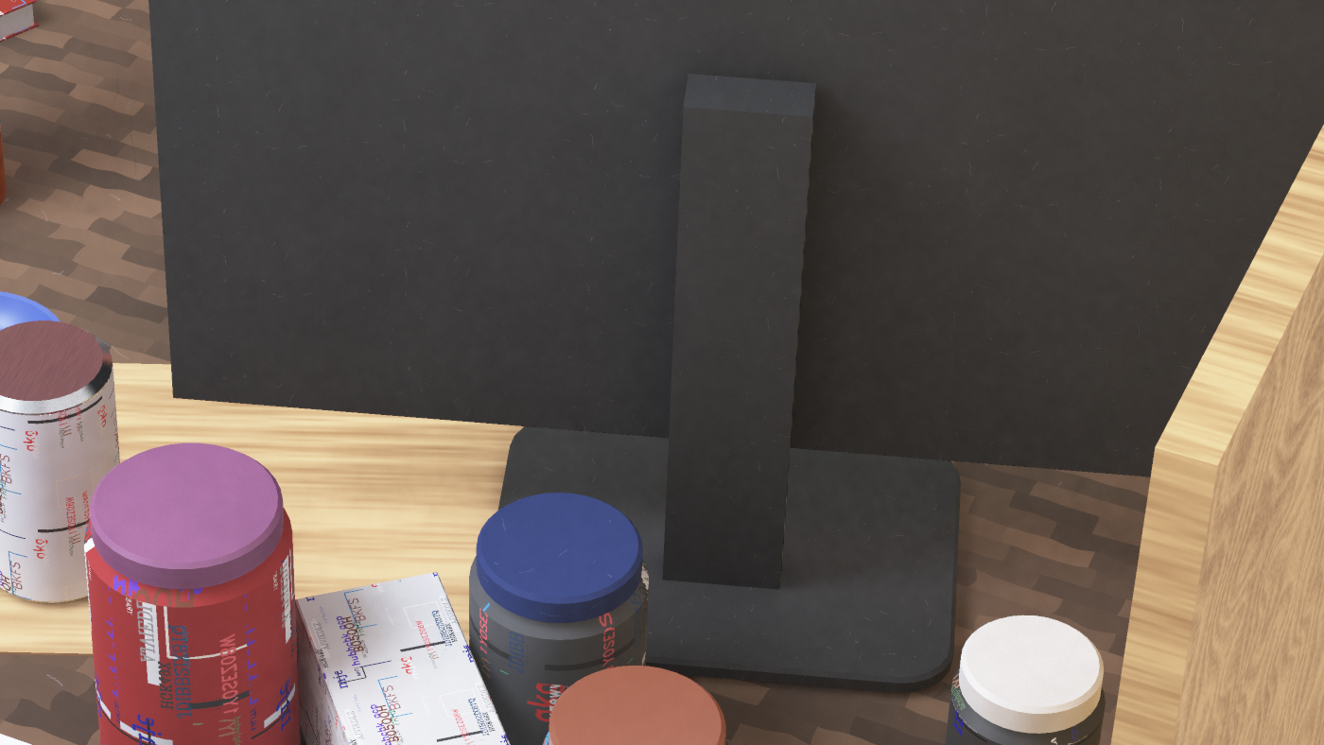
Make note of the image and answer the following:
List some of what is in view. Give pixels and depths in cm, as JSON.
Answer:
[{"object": "can", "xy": [51, 454], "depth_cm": 172.1}]

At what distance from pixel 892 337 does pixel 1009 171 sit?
10.6cm

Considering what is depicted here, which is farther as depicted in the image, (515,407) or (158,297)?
(158,297)

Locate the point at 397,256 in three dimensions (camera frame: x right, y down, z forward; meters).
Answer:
(-0.119, -0.052, 1.722)

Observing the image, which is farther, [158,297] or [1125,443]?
[158,297]

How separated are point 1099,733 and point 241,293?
0.445 m

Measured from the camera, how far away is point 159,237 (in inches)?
78.96

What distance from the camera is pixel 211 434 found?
74.06 inches

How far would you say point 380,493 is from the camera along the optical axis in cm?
185.1

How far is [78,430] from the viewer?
1.720 metres

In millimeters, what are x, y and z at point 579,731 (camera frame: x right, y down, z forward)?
(-33, 143, 1525)

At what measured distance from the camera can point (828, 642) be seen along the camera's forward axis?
176.5 centimetres

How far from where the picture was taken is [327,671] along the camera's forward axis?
5.388 ft

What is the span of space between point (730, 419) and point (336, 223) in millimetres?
198

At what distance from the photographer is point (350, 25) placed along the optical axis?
1645mm

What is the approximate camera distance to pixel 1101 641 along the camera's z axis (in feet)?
5.866

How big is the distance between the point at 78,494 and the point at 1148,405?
0.487m

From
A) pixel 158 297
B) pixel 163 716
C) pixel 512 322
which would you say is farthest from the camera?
pixel 158 297
